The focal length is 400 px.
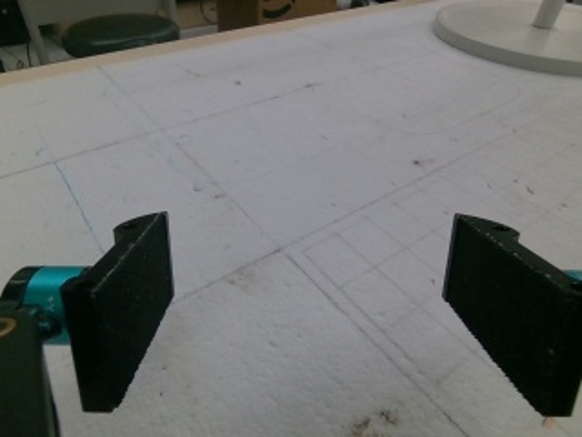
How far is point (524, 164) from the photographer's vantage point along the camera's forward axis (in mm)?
235

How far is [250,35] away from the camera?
0.398 m

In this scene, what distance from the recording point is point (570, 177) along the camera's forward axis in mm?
227

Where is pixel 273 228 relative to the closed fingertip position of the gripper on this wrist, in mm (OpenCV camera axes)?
(-12, -3, 69)

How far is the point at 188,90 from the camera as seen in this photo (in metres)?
0.292

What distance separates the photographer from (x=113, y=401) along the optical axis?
71 millimetres

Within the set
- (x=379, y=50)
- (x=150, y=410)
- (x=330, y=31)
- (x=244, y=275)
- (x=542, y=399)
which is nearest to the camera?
(x=542, y=399)

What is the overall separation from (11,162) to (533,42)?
0.437 metres

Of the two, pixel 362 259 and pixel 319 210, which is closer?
pixel 362 259

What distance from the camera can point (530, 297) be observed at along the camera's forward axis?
76 mm

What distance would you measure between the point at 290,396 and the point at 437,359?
0.173 ft

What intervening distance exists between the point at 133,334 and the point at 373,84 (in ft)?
0.931

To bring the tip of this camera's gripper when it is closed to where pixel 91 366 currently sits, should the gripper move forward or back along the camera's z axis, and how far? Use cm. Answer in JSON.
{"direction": "back", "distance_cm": 4.6}

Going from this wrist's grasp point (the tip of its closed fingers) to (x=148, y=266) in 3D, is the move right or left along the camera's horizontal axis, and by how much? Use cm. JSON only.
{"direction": "left", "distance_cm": 3.6}

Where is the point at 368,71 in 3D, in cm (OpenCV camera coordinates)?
(6.5, -12.3, 33.5)

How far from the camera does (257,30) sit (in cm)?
41.4

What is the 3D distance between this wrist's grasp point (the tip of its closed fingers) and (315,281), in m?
0.051

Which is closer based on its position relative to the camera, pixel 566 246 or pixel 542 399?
pixel 542 399

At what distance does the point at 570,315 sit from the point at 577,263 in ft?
0.440

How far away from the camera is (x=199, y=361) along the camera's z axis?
0.433 ft

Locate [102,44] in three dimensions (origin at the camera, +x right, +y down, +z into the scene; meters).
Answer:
(-0.472, -0.436, 0.961)

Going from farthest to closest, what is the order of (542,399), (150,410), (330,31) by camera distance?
(330,31) → (150,410) → (542,399)

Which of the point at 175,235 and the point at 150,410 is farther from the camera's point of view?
the point at 175,235

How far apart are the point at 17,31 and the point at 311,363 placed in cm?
212.0

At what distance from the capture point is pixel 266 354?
5.35 inches

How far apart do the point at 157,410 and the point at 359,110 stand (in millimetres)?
227

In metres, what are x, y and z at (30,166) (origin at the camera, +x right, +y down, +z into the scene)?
(-0.144, -0.029, 0.209)
